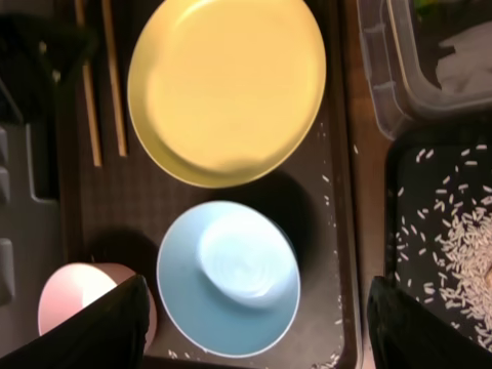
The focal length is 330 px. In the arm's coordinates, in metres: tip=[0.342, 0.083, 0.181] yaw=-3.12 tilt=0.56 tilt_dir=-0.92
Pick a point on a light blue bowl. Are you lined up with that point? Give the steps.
Light blue bowl: at (233, 316)
Where the gripper would land: (333, 230)
Error right in the image ≈ -0.085 m
Error up in the image ≈ -0.078 m
Image right, in the arm's axes = (cos(yaw), sin(yaw)) = (cos(-3.12), sin(-3.12)) = (-1.000, -0.022)
Image up, in the arm's axes = (-sin(yaw), cos(yaw)) = (0.022, -1.000)
Move = error right × image right + error up × image up = -0.085 × (-1.000, -0.022) + (-0.078) × (0.022, -1.000) = (0.083, 0.080) m
Target = tip + move = (0.342, 0.083) + (0.083, 0.080) = (0.425, 0.163) m
Distance to move = √(0.083² + 0.080²) = 0.115 m
Lined up (within 0.02 m)? 0.115 ≥ 0.02, so no
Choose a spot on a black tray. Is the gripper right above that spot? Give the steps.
Black tray: at (124, 200)
Where the gripper would land: (333, 230)
Error right in the image ≈ -0.211 m
Error up in the image ≈ 0.020 m
Image right, in the arm's axes = (cos(yaw), sin(yaw)) = (cos(-3.12), sin(-3.12)) = (-1.000, -0.022)
Image up, in the arm's axes = (-sin(yaw), cos(yaw)) = (0.022, -1.000)
Move = error right × image right + error up × image up = -0.211 × (-1.000, -0.022) + 0.020 × (0.022, -1.000) = (0.211, -0.015) m
Target = tip + move = (0.342, 0.083) + (0.211, -0.015) = (0.553, 0.068) m
Distance to move = √(0.211² + (-0.015)²) = 0.212 m
Lined up (within 0.02 m)? 0.212 ≥ 0.02, so no
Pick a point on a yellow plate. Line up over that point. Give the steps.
Yellow plate: at (227, 83)
Where the gripper would land: (333, 230)
Error right in the image ≈ -0.092 m
Error up in the image ≈ 0.126 m
Image right, in the arm's axes = (cos(yaw), sin(yaw)) = (cos(-3.12), sin(-3.12)) = (-1.000, -0.022)
Image up, in the arm's axes = (-sin(yaw), cos(yaw)) = (0.022, -1.000)
Move = error right × image right + error up × image up = -0.092 × (-1.000, -0.022) + 0.126 × (0.022, -1.000) = (0.095, -0.124) m
Target = tip + move = (0.342, 0.083) + (0.095, -0.124) = (0.437, -0.041) m
Distance to move = √(0.095² + (-0.124)²) = 0.156 m
Lined up before the move (within 0.02 m)? 0.156 ≥ 0.02, so no
